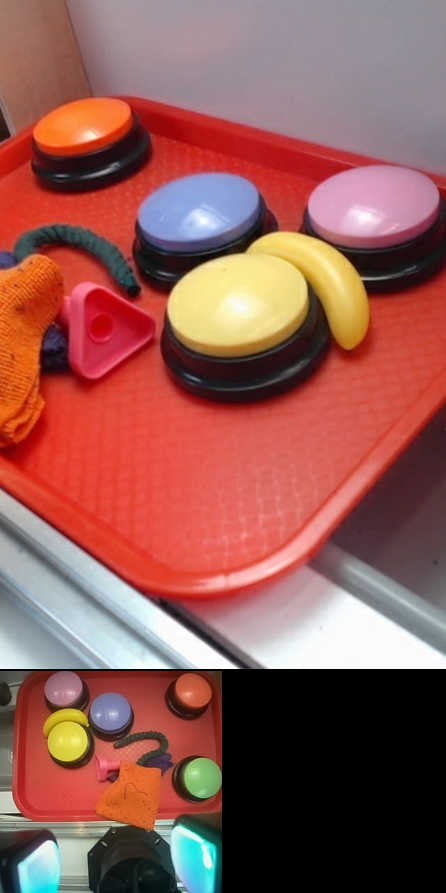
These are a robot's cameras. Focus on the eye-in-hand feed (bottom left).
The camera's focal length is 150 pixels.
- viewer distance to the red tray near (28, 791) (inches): 10.8
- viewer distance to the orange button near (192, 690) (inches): 9.9
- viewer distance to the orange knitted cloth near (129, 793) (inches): 9.5
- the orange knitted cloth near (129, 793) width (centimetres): 8.7
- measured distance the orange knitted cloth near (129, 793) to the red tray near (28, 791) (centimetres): 18.4
